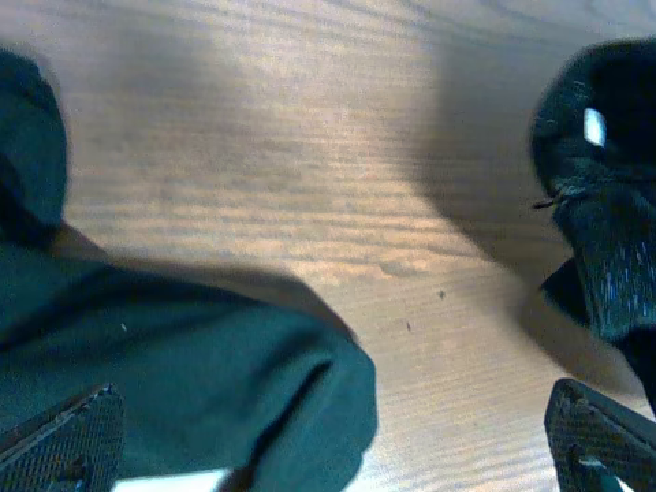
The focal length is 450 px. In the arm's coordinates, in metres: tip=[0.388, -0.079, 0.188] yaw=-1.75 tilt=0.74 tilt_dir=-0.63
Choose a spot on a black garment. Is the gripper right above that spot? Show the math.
Black garment: at (19, 325)
Going straight down, the gripper lands at: (218, 363)
Gap right in the picture ≈ -0.091 m
Gap up in the picture ≈ 0.017 m
Picture right, in the arm's axes = (cos(yaw), sin(yaw)) = (cos(-1.75), sin(-1.75)) = (-0.178, -0.984)
Picture up, in the arm's axes = (-sin(yaw), cos(yaw)) = (0.984, -0.178)
Move = gap right × picture right + gap up × picture up = -0.091 × (-0.178, -0.984) + 0.017 × (0.984, -0.178) = (0.033, 0.087) m
Goal = tip + move = (0.388, -0.079) + (0.033, 0.087) = (0.421, 0.008) m
Length of the move = √(0.033² + 0.087²) = 0.093 m
Lined up (within 0.02 m)? 0.093 ≥ 0.02, so no
